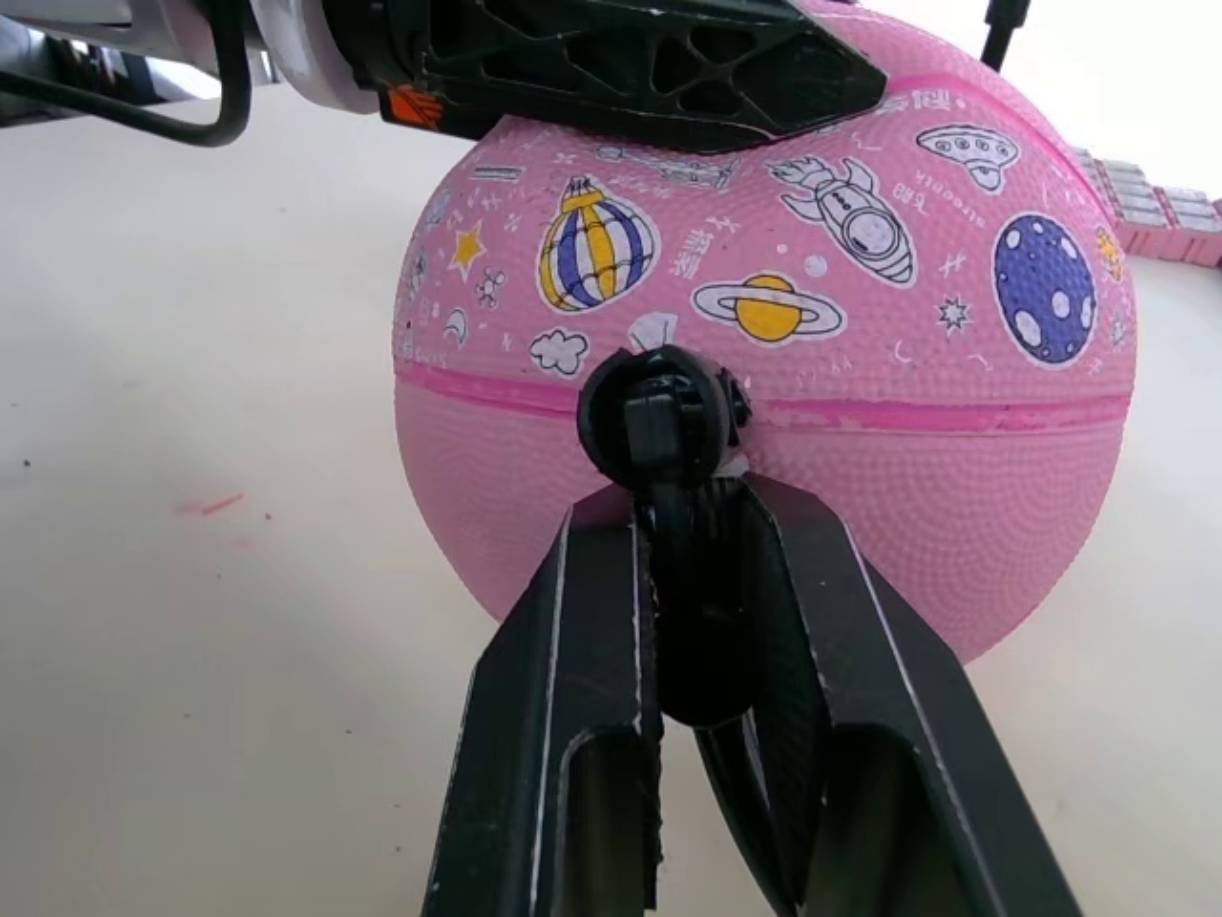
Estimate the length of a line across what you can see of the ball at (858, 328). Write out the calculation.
Actual size ≈ 13.8 cm
Edges: (399, 287), (1133, 353)
Apparent size = √((1133 - 399)² + (353 - 287)²) = 737 px
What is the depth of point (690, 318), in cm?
10.7
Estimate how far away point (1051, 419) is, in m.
0.118
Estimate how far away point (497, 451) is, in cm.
12.5
